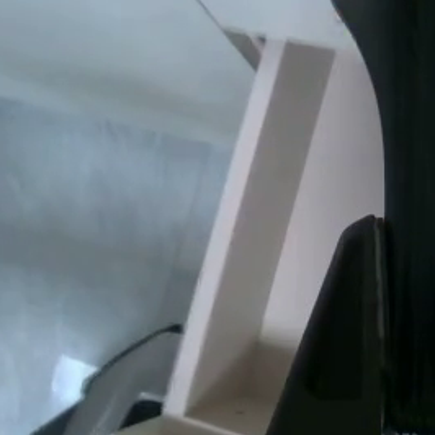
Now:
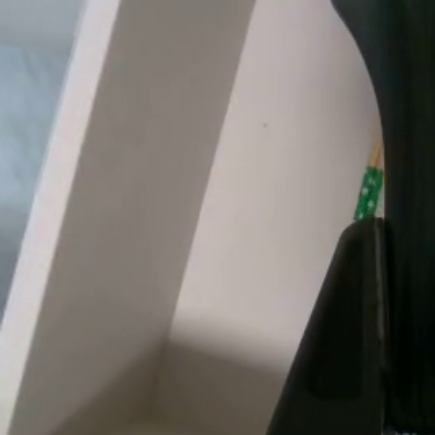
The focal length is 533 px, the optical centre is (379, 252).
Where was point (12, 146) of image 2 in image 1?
[91, 191]
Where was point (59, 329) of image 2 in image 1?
[215, 328]
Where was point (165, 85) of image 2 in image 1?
[274, 177]
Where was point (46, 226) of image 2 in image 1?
[216, 266]
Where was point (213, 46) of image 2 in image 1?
[298, 147]
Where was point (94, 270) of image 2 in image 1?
[233, 292]
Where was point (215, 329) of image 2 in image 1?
[290, 334]
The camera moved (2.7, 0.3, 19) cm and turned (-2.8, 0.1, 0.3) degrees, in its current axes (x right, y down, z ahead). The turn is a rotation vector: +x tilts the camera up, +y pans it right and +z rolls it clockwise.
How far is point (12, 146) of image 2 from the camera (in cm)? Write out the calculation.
Same point in image 1: (91, 191)
Lens distortion: too large to triangulate
Estimated depth: about 88.9 cm
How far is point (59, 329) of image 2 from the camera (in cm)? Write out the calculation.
Same point in image 1: (215, 328)
Lens distortion: small
With the camera's turn undone = (215, 328) rotated by (2.8, -0.1, -0.3) degrees = (215, 302)
Shift in x = 215 - 59 = 156 px
Pixels from centre = 215 - 379 = -164 px
Depth = (focal length * move right - pixels from centre * move ahead) / shift = (533 * 2.7 - (-164) * 19) / 156 = (1439.1 - (-3116)) / 156 = 4555.1 / 156 = 29.2 cm
